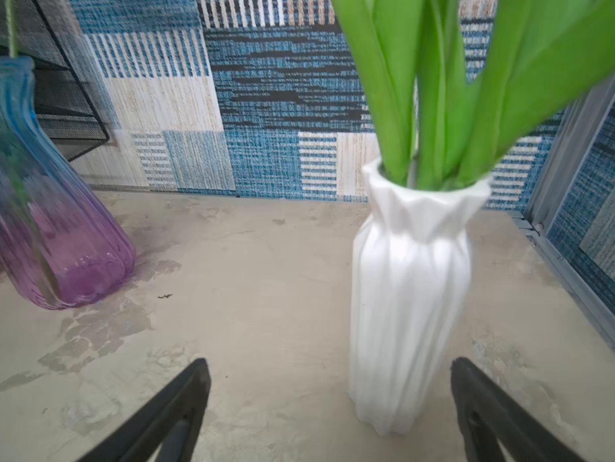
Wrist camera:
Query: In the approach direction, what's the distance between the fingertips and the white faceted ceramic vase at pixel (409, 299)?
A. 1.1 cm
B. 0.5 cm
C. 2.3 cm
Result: C
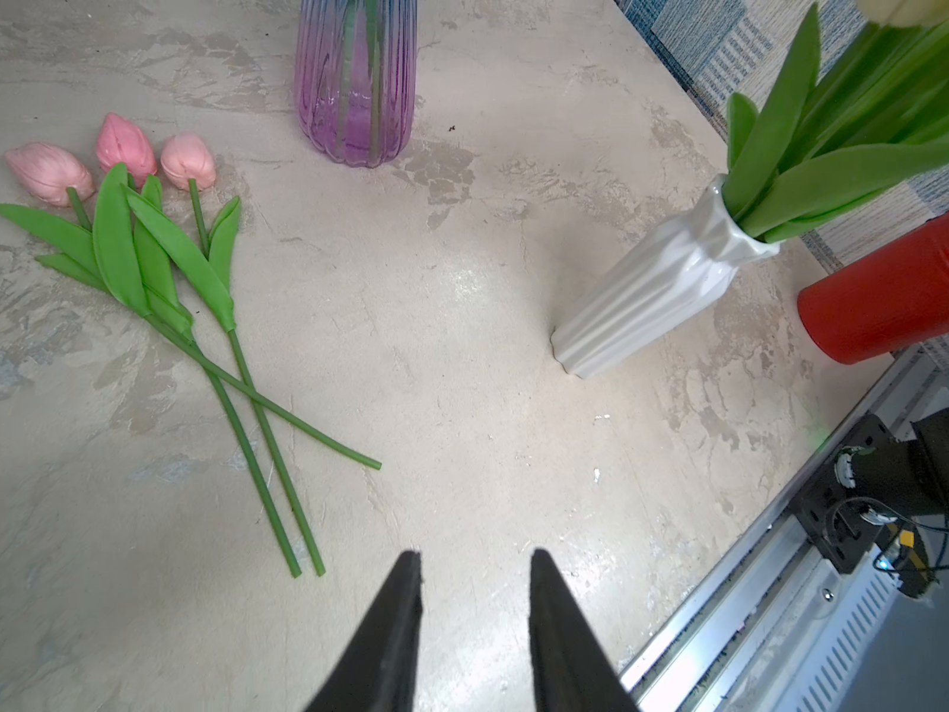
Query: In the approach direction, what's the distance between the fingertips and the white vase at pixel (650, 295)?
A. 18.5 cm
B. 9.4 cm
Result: A
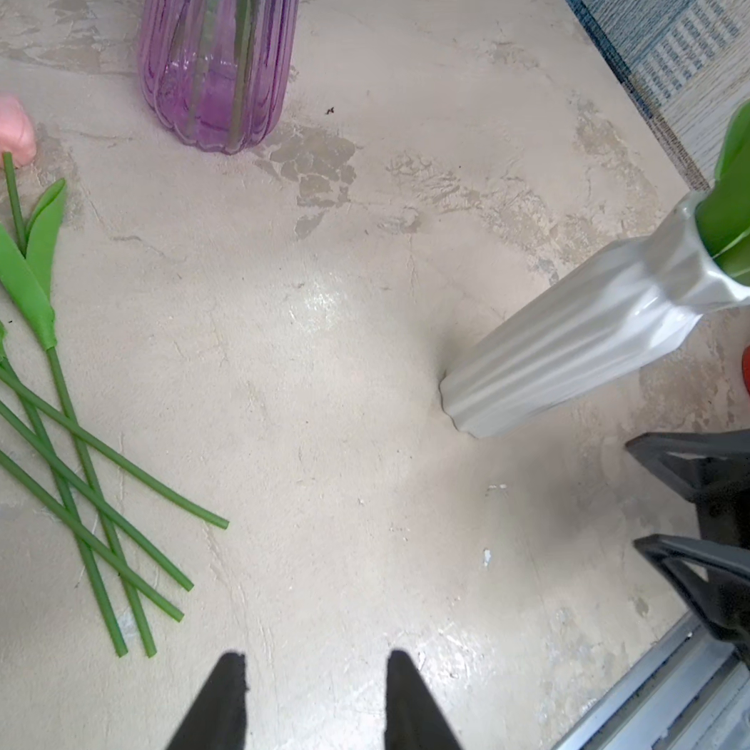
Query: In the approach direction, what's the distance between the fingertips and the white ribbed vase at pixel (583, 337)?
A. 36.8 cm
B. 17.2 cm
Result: B
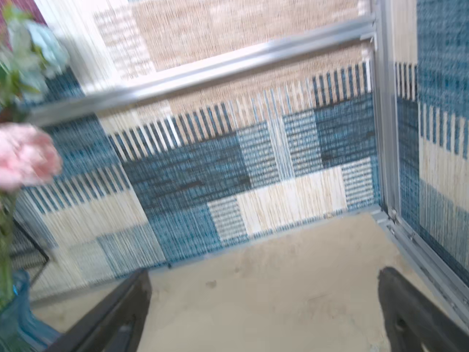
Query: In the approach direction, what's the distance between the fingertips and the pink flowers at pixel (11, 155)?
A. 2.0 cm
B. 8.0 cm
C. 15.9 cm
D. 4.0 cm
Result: C
